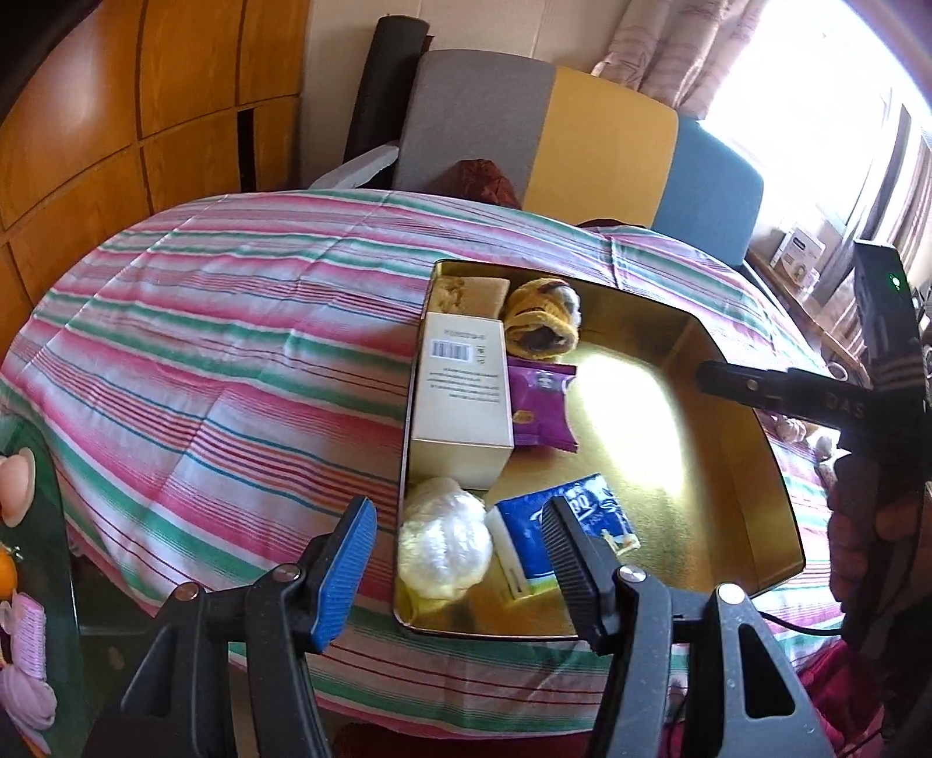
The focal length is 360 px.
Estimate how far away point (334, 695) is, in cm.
12.9
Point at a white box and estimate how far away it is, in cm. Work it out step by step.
Location: (461, 427)
Edge pixels: (414, 397), (509, 406)
Apparent span = √((509 − 414)² + (406 − 397)²) = 95 px
Real span ≈ 5.0 cm
Distance from the camera = focal length × real span / apparent span = 360 × 5.0 / 95 = 18.9 cm
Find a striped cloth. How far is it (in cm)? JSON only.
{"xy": [211, 377], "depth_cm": 23.5}
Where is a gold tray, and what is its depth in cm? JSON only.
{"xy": [687, 462], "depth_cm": 25.4}
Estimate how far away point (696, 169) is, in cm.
69.2
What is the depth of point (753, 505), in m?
0.210
